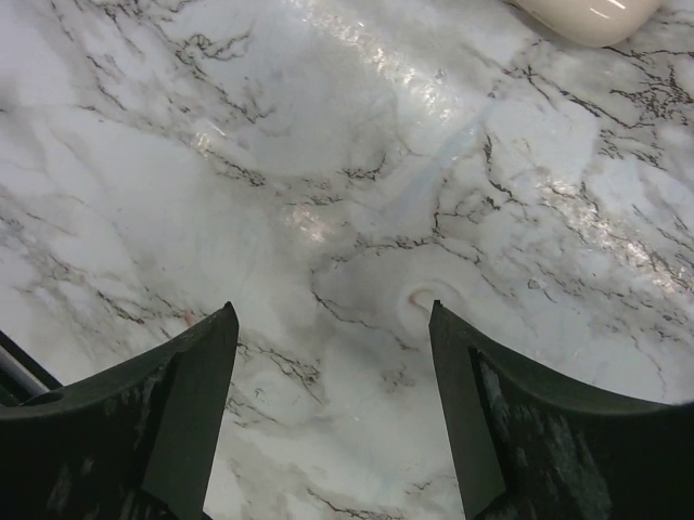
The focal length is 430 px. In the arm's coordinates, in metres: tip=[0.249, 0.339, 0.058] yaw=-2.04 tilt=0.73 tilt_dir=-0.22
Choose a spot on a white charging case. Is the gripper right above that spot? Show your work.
White charging case: at (591, 22)
Going straight down, the gripper lands at: (357, 290)
Error right in the picture ≈ 0.081 m
Error up in the picture ≈ 0.096 m
Picture right, in the arm's axes = (cos(yaw), sin(yaw)) = (cos(-2.04), sin(-2.04)) = (-0.452, -0.892)
Picture up, in the arm's axes = (-sin(yaw), cos(yaw)) = (0.892, -0.452)
Move = error right · picture right + error up · picture up = 0.081 · (-0.452, -0.892) + 0.096 · (0.892, -0.452) = (0.049, -0.116) m
Target = tip + move = (0.249, 0.339) + (0.049, -0.116) = (0.298, 0.223) m
Length of the move = √(0.049² + (-0.116)²) = 0.126 m
Lined up (within 0.02 m)? 0.126 ≥ 0.02, so no
